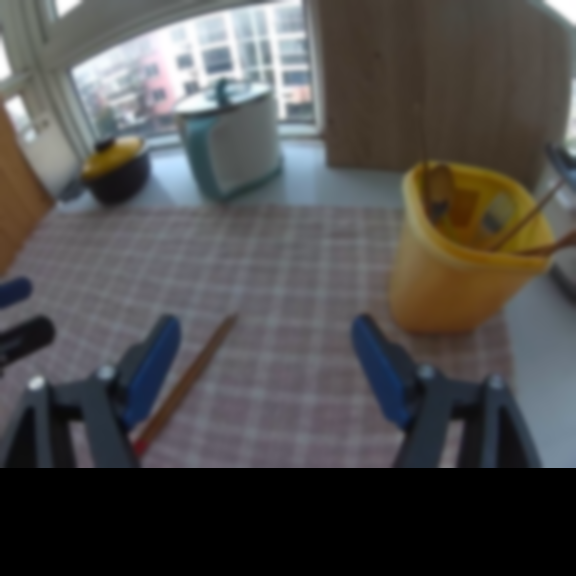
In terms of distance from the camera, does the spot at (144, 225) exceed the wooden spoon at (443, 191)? Yep
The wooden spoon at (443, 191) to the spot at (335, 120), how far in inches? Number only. 10.3
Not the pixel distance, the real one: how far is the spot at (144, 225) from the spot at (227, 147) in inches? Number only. 7.5
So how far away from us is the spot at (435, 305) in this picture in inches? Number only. 7.7
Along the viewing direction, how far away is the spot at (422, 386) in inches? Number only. 2.6
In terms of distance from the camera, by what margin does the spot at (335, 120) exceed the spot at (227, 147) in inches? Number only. 2.3
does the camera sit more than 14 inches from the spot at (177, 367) Nope
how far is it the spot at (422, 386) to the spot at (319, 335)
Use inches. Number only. 7.8
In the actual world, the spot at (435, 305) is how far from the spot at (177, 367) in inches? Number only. 10.1
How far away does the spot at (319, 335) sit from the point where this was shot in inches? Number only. 10.1
